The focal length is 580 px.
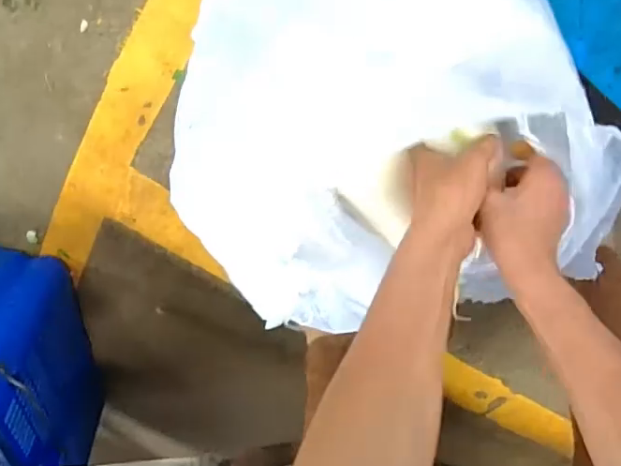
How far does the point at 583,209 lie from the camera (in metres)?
0.435

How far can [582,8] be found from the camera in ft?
1.526

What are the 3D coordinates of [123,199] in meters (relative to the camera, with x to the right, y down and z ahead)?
(-0.279, -0.052, 0.826)

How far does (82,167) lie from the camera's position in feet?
2.623

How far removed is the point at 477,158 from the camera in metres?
0.421

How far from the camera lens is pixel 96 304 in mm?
960

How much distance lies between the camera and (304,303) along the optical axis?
0.550 meters

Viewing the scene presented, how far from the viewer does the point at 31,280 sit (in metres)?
0.832

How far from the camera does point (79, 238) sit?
882mm

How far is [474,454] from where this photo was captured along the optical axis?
3.651 ft
